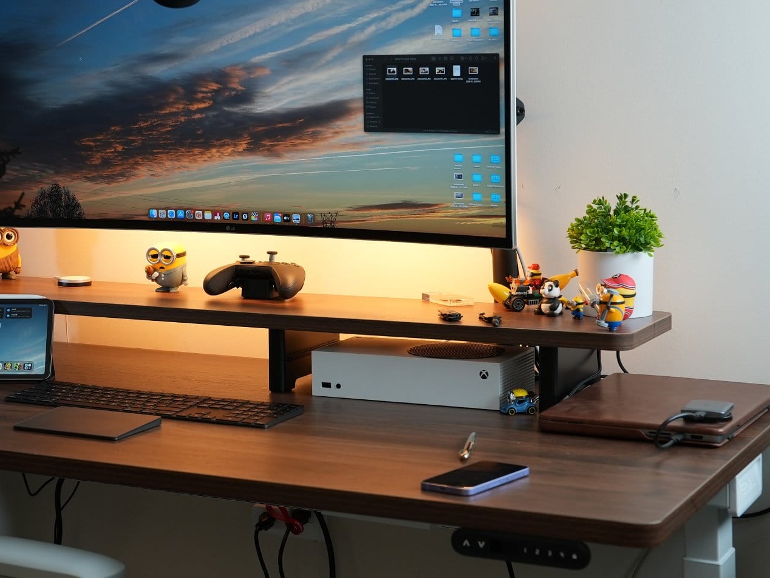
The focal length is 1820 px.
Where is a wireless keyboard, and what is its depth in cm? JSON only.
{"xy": [159, 403], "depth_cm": 268.9}
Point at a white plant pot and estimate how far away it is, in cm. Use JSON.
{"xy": [618, 265], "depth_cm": 265.7}
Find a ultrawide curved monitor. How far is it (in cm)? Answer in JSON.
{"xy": [248, 101], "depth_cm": 285.6}
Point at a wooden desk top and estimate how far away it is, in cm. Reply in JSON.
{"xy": [307, 447], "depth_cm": 245.4}
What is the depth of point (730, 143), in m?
2.765
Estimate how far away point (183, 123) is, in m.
2.918
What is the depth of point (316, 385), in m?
2.764
